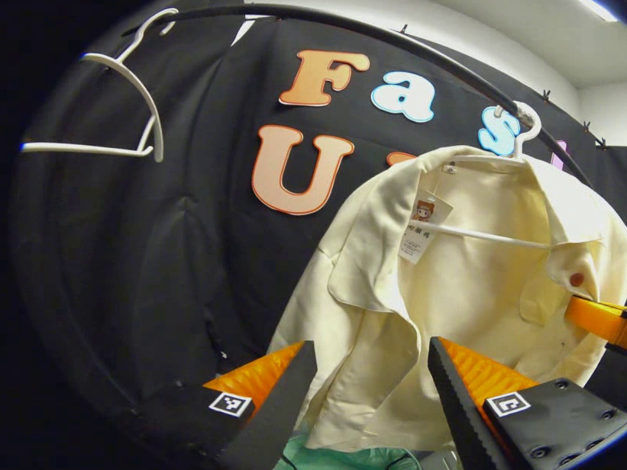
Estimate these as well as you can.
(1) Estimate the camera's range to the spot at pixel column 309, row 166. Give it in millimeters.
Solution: Around 802 millimeters
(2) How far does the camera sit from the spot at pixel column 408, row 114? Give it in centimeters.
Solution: Around 74.1 centimeters
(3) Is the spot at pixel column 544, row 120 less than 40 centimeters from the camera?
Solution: No
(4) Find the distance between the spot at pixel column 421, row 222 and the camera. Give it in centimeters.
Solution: Around 26.7 centimeters
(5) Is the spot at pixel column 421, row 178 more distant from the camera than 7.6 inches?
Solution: Yes
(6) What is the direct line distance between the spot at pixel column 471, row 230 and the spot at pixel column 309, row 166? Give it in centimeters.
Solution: Around 65.0 centimeters
